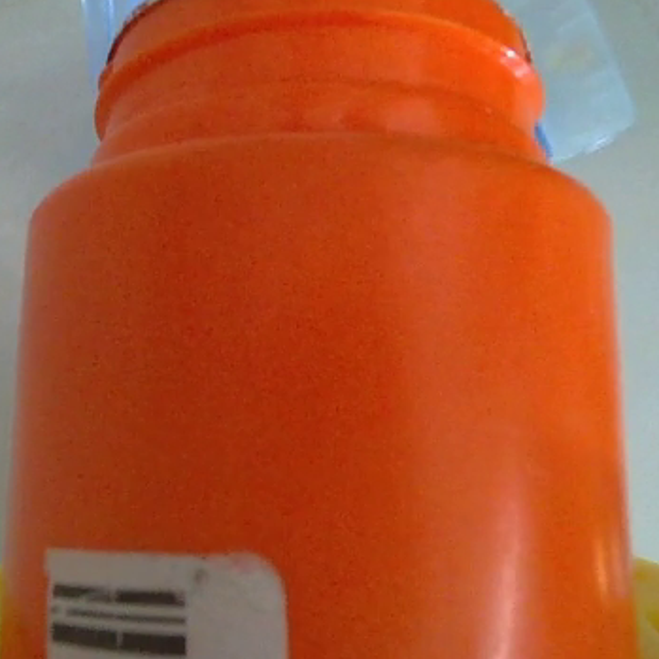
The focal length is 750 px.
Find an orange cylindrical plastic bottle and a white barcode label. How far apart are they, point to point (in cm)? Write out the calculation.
Orange cylindrical plastic bottle: at (318, 352), depth: about 5.1 cm
White barcode label: at (167, 644), depth: about 5.0 cm
Difference in the image plane: about 2.2 cm
Depth difference = 5.1 - 5.0 = 0.1 cm
Total distance = sqrt(difference in the image plane^2 + depth difference^2) = sqrt(2.2^2 + 0.1^2) = 2.2 cm
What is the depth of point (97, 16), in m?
0.139
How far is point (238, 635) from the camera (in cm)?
4.9
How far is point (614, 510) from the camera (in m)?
0.060
